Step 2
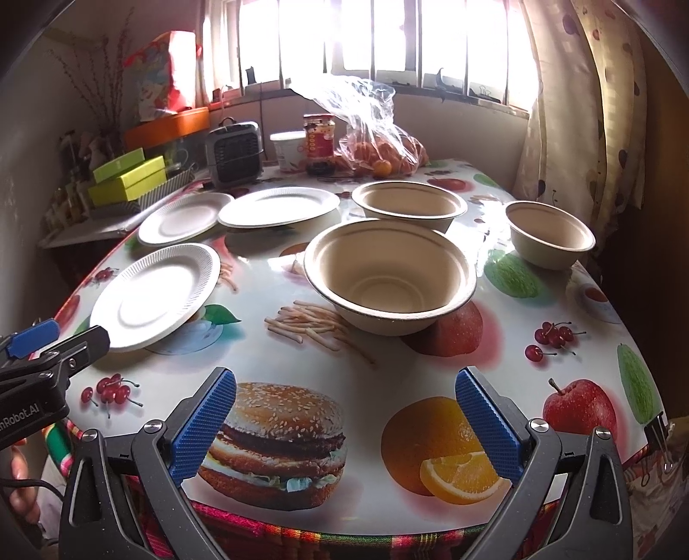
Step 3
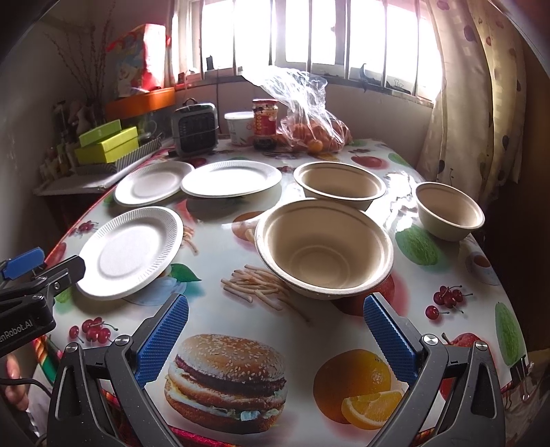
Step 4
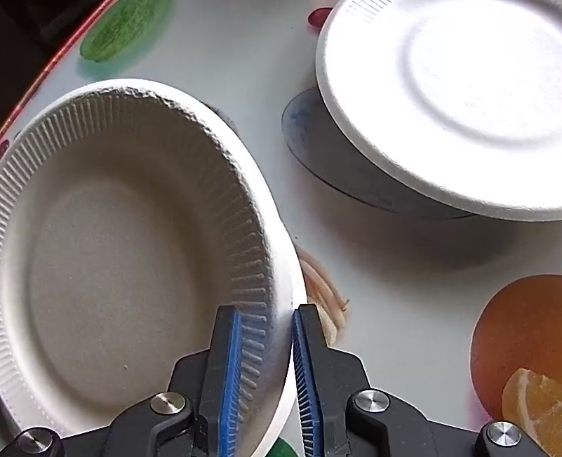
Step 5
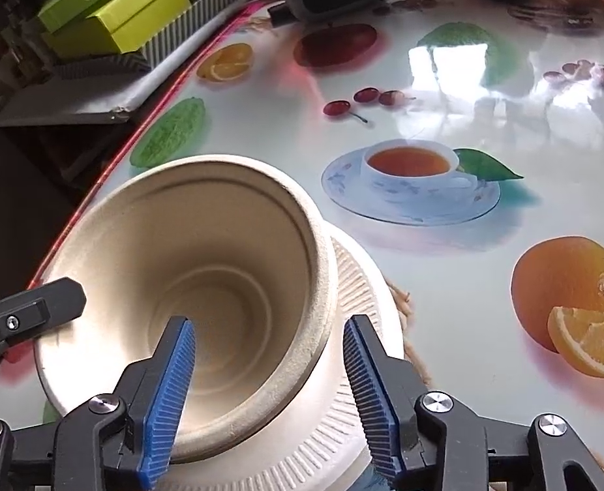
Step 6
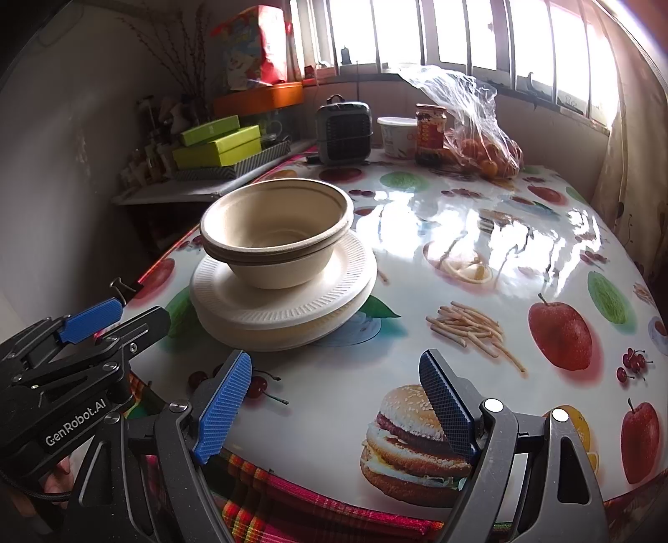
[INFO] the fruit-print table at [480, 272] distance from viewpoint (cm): 23.3
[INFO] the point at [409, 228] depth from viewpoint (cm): 29.9
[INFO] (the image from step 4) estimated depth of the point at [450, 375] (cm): 14.7
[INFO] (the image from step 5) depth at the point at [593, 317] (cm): 15.3
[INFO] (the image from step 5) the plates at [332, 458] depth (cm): 13.6
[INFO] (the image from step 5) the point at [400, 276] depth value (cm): 20.0
